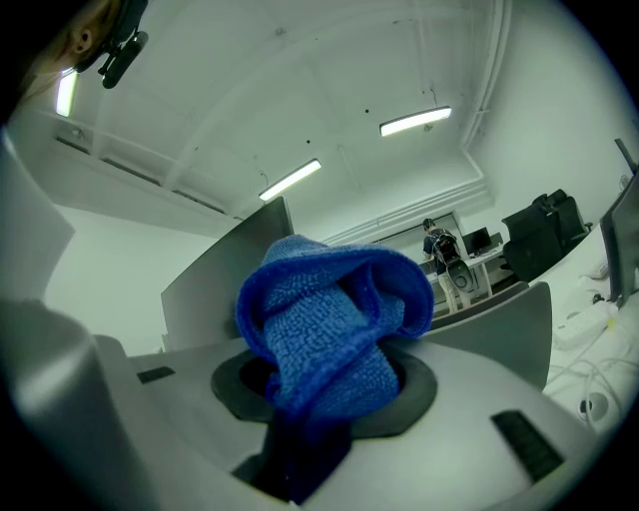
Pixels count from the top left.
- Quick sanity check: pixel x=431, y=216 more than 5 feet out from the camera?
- Yes
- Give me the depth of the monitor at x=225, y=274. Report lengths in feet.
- 0.5 feet
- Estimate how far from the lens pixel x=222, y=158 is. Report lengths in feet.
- 6.6 feet
